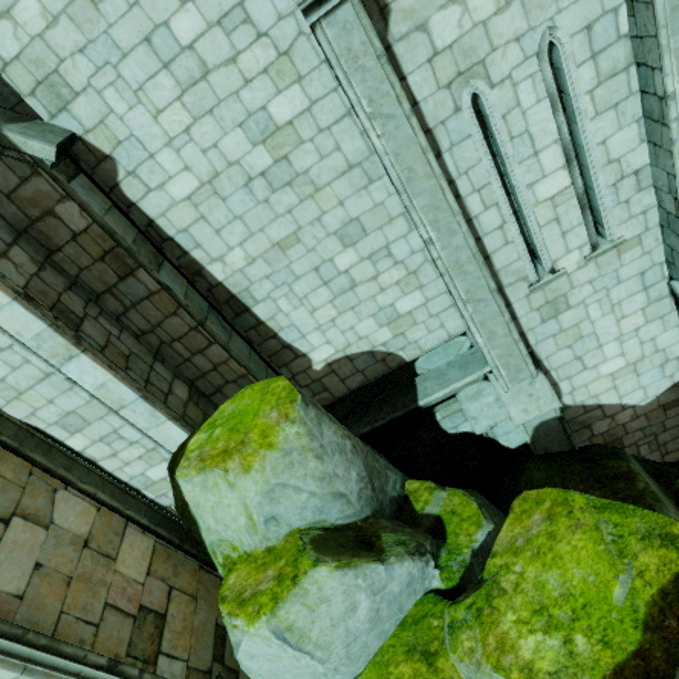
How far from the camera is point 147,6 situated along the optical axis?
249 inches

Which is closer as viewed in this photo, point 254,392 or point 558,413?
point 254,392

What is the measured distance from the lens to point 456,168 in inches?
260

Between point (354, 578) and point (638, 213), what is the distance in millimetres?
6389

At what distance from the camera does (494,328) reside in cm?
736

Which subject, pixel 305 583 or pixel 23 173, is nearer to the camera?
pixel 305 583

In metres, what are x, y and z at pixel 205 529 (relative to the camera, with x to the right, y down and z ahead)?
(-1.62, 2.34, 5.82)

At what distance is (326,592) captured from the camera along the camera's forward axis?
5.05 m

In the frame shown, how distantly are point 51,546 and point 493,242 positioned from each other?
21.6 feet

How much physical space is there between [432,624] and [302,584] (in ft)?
5.77

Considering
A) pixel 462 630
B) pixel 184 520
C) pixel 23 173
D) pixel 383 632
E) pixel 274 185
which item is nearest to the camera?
pixel 462 630

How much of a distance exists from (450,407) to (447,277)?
336 cm

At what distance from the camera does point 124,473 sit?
8.73 metres

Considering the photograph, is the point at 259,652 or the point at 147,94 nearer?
the point at 259,652

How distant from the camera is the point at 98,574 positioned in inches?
195

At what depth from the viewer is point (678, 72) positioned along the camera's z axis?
18.5ft

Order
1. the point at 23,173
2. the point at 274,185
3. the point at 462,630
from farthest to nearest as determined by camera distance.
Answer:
the point at 274,185, the point at 23,173, the point at 462,630

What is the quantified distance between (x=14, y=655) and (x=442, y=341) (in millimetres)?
7633

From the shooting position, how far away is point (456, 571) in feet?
19.6

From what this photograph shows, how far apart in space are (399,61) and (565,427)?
6.09 metres

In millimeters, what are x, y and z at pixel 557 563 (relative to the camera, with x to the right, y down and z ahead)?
(2156, 2218, 4533)

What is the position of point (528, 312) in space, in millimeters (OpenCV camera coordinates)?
(3091, -398, 7929)

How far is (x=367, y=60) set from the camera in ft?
17.6
